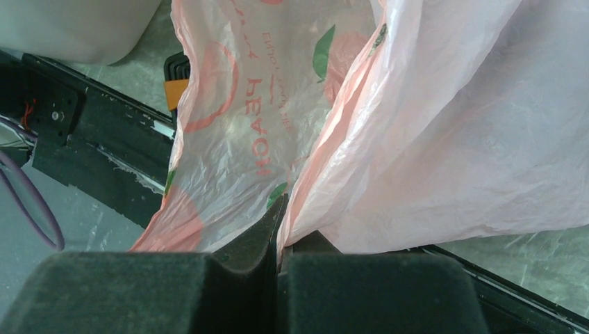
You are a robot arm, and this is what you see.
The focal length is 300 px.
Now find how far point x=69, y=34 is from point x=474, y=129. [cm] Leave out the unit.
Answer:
34.8
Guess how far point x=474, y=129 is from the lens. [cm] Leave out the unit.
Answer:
23.4
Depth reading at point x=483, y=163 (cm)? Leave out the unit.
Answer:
23.2
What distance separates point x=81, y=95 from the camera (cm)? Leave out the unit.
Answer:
35.3
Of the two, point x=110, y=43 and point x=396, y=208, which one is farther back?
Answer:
point x=110, y=43
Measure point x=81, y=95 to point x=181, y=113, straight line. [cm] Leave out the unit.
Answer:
23.0
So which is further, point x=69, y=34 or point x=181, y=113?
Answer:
point x=69, y=34
